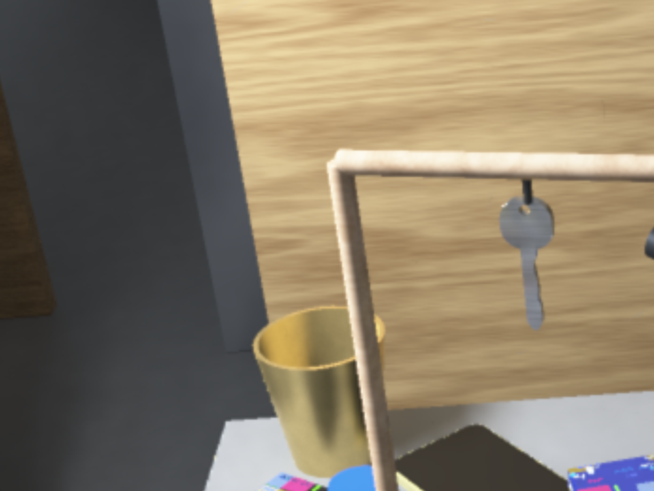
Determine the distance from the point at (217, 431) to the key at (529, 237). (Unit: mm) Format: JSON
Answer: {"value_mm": 1892}
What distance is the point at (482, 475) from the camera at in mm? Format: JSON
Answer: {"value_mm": 888}
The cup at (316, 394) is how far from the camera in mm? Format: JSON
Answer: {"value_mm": 888}
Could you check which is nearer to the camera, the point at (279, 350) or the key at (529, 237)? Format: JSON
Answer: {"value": "key at (529, 237)"}
